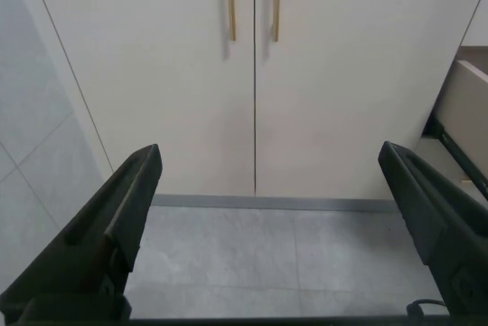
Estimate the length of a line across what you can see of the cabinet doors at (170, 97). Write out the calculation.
Actual span: about 39.2 cm
Edge pixels: (84, 97), (253, 97)
Apparent span = 253 - 84 = 169 px
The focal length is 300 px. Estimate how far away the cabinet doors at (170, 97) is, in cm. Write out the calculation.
Distance = focal length * actual span / apparent span = 300 * 39.2 / 169 = 69.6 cm
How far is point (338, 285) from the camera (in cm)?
79.0
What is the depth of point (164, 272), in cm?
82.6
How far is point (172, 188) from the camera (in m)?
0.867
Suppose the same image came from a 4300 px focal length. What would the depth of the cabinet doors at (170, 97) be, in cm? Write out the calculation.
Distance = focal length * actual span / apparent span = 4300 * 39.2 / 169 = 997.4 cm
